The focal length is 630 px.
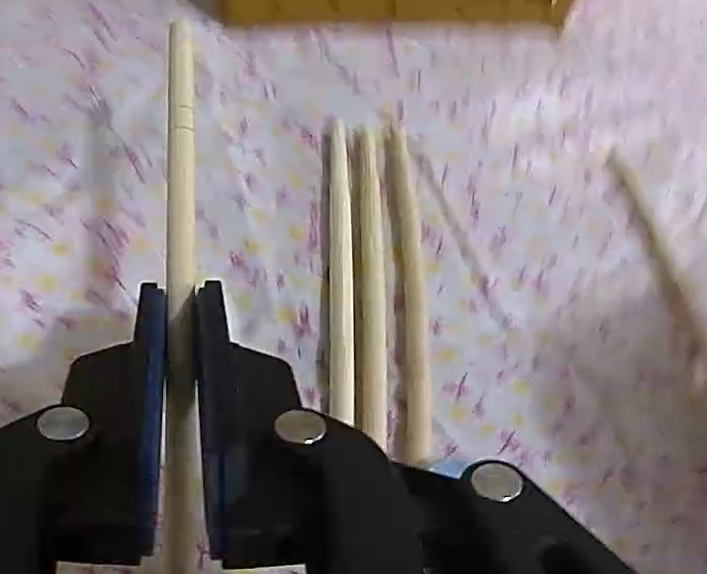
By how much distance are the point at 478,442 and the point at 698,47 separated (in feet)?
0.83

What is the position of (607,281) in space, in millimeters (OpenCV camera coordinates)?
(86, 2, 203)

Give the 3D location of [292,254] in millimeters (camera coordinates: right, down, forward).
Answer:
(-17, -9, 177)

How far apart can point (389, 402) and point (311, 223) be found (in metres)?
0.06

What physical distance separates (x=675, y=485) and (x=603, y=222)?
0.09 metres

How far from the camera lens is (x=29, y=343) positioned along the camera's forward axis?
0.478ft

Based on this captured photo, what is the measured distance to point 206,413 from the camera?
86 mm

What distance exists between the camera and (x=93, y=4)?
19.8cm

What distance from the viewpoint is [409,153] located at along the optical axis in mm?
205

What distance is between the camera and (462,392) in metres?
0.17

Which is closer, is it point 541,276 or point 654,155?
point 541,276

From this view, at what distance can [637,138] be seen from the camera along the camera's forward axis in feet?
0.79

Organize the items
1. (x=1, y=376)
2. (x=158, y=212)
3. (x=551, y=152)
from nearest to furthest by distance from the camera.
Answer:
(x=1, y=376)
(x=158, y=212)
(x=551, y=152)

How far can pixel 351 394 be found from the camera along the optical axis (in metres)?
0.16

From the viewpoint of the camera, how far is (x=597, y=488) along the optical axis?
16.9 centimetres

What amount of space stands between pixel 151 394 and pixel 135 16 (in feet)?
0.55

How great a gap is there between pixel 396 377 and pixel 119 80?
0.13m

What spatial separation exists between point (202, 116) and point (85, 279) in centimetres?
6.6

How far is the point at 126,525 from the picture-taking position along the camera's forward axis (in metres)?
0.07

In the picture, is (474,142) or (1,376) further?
(474,142)

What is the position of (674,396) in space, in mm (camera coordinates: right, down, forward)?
(108, 40, 189)

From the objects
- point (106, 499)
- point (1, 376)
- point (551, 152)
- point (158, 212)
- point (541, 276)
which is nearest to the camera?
point (106, 499)
